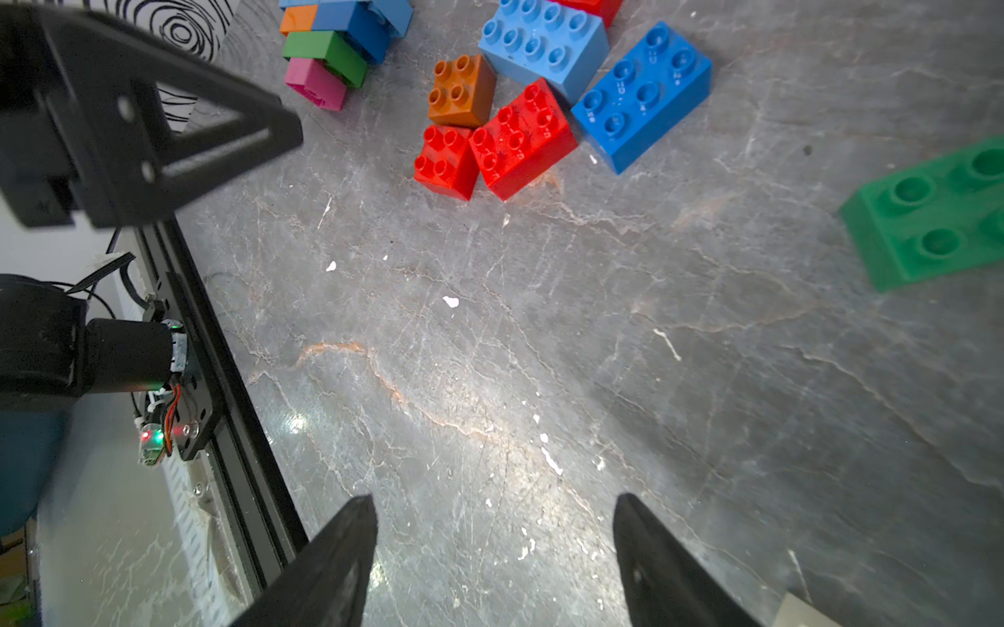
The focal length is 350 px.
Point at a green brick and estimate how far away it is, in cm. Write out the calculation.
Pixel: (315, 44)
Edges: (289, 35), (366, 69)
Apparent span = √((366 - 289)² + (69 - 35)²) = 84 px
True span ≈ 6.7 cm
Depth = focal length × true span / apparent span = 350 × 6.7 / 84 = 27.9 cm
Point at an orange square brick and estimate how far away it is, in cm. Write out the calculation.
Pixel: (461, 94)
Edges: (433, 87), (494, 93)
Apparent span = √((494 - 433)² + (93 - 87)²) = 61 px
True span ≈ 3.5 cm
Depth = focal length × true span / apparent span = 350 × 3.5 / 61 = 20.1 cm
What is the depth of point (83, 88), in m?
0.12
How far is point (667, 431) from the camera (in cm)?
14.7
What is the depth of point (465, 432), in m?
0.19
